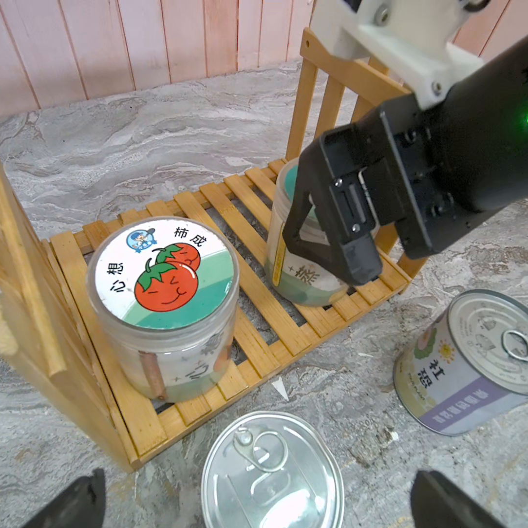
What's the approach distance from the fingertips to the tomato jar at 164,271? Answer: 105 mm
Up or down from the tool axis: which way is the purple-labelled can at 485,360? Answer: down
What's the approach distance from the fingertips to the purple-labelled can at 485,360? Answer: 105 mm
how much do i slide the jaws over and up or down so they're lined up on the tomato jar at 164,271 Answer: left: 52 mm, up: 19 mm
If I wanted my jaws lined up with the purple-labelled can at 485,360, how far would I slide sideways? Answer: right: 143 mm
